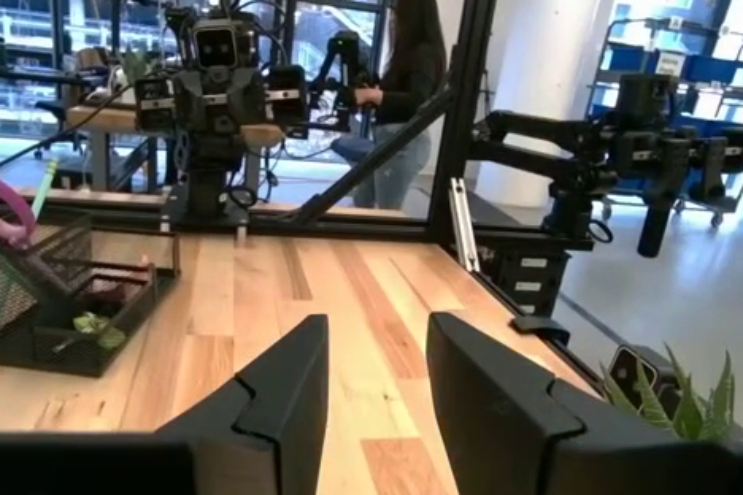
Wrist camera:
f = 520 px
Q: Forward distance along the gripper's pointing direction, fingertips to the organizer at (23, 313)?
A: 25.8 cm
Q: gripper has to go left to reach the organizer at (23, 313)? (yes/no)
A: yes
